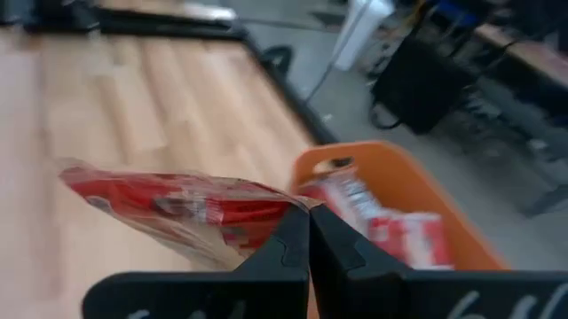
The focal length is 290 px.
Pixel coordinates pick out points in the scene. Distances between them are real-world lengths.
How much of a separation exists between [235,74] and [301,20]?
10.540ft

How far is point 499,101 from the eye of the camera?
233.8cm

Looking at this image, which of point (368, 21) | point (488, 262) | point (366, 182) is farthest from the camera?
point (368, 21)

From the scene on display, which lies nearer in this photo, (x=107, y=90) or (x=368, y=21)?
(x=107, y=90)

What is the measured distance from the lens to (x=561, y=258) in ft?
6.781

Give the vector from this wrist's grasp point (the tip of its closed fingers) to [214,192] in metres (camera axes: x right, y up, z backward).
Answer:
(-0.037, 0.006, -0.002)

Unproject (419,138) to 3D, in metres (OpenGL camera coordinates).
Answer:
(1.201, 0.196, -2.516)

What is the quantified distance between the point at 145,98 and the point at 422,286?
19.73 inches

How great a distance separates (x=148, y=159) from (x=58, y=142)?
0.107 metres

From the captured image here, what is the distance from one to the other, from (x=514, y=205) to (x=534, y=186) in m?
0.552

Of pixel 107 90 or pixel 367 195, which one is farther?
pixel 107 90

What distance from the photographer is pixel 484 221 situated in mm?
2039

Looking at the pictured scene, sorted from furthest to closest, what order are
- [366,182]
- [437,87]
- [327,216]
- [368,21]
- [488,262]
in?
[368,21] > [437,87] > [366,182] > [488,262] > [327,216]

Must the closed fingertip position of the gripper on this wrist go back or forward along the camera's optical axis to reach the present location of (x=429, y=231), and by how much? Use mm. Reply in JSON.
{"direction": "forward", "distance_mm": 175}

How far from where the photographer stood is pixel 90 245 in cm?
29.1

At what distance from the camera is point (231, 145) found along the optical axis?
45.3cm

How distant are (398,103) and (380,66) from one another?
3.275ft

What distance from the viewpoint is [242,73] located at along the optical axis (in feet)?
2.000

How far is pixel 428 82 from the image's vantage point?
2223mm

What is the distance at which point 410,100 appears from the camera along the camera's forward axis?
7.730 feet

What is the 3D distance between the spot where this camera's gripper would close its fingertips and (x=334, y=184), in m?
0.212

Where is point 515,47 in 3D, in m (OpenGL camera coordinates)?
(1.834, 0.896, -2.246)

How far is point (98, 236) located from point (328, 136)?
38.9cm

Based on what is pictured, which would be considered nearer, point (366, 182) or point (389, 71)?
point (366, 182)

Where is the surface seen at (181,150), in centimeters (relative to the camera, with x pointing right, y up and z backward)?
(-14.5, 1.6, -41.4)

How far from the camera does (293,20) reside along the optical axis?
333.1cm

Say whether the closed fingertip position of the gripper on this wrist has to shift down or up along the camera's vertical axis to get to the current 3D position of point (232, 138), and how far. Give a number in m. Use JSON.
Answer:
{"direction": "up", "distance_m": 0.055}
